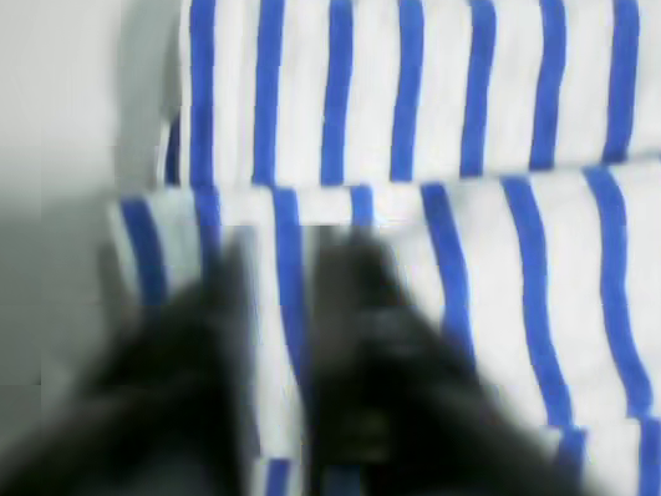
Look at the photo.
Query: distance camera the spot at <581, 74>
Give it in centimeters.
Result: 16.7 cm.
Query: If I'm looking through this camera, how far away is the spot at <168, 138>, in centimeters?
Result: 16.9 cm.
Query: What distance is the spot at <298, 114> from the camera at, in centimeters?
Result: 15.5 cm.
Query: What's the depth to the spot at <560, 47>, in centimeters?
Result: 16.7 cm.
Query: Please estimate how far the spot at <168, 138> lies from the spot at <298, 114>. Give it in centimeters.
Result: 3.6 cm.
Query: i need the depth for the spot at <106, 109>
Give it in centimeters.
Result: 17.7 cm.
